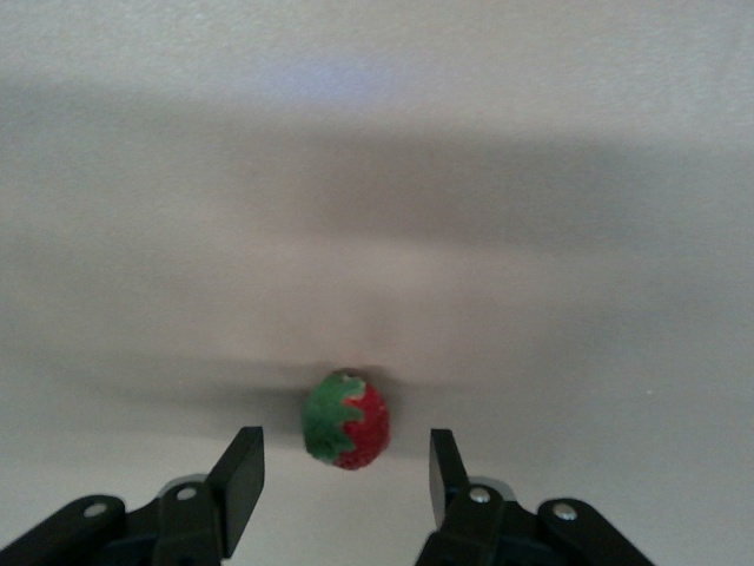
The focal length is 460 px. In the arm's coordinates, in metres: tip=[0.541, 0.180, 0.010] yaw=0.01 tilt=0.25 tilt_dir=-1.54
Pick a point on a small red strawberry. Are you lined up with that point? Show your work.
Small red strawberry: at (344, 418)
Spot straight below the gripper: (349, 450)
Error right in the image: about -0.001 m
Error up in the image: about 0.019 m
Image right, in the arm's axes = (cos(yaw), sin(yaw)) = (cos(0.01), sin(0.01)) = (1.000, 0.010)
Image up, in the arm's axes = (-sin(yaw), cos(yaw)) = (-0.010, 1.000)
Move = error right * image right + error up * image up = -0.001 * (1.000, 0.010) + 0.019 * (-0.010, 1.000) = (-0.001, 0.019) m
New position = tip + move = (0.541, 0.180) + (-0.001, 0.019) = (0.540, 0.199) m
Length of the move = sqrt((-0.001)^2 + 0.019^2) = 0.019 m
Lined up (within 0.02 m)? 0.019 < 0.02, so yes
